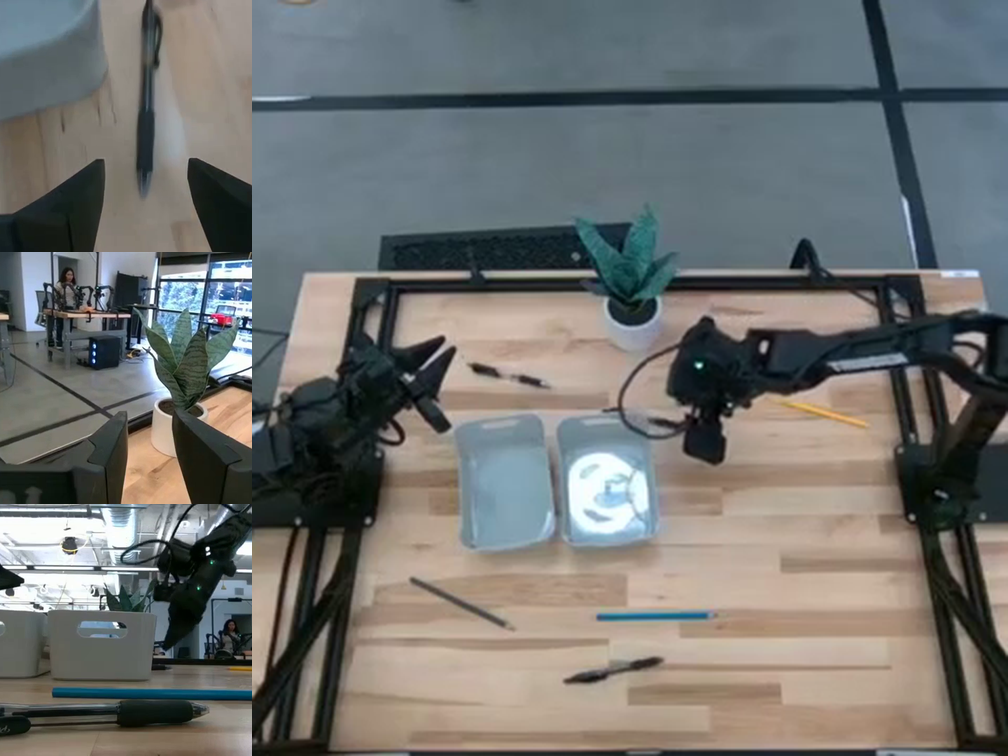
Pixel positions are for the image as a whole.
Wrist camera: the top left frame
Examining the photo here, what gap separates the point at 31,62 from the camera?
91 millimetres

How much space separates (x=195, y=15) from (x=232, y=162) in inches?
4.38

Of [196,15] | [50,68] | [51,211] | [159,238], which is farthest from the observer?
[196,15]

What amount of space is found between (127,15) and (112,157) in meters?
0.109

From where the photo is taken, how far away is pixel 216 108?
0.517 ft

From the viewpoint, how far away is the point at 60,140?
160 mm

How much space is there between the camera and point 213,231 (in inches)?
3.25

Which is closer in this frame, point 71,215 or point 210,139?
point 71,215

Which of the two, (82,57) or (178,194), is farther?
(178,194)

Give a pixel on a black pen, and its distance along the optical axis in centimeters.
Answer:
(146,105), 15.9 centimeters

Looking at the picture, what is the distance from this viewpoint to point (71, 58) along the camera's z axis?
3.95 inches

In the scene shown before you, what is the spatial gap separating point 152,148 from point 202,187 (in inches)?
2.61

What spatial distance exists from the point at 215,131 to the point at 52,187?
0.118m

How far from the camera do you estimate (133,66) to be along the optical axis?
167 mm

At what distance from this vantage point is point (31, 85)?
112 millimetres

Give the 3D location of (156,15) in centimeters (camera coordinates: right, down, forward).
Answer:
(2.3, -8.4, 17.2)

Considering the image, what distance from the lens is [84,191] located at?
2.84 inches

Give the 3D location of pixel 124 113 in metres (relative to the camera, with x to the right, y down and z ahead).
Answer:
(-0.001, -0.009, 0.161)
